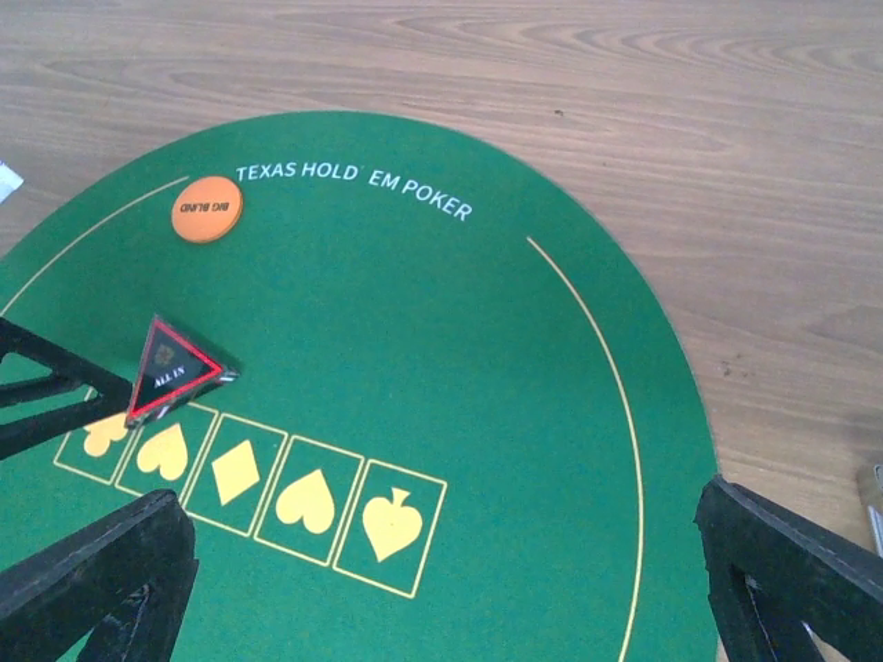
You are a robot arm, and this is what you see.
Query: Estimate how far from the lens the dark triangular marker located at (175, 373) is. (in meters) Return JSON.
Result: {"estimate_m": 0.303}
Query: How much jaw opening does the orange disc require, in meters? Return JSON.
Result: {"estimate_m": 0.049}
Query: Estimate the camera's range to the orange disc. (in meters) Return JSON.
Result: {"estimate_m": 0.350}
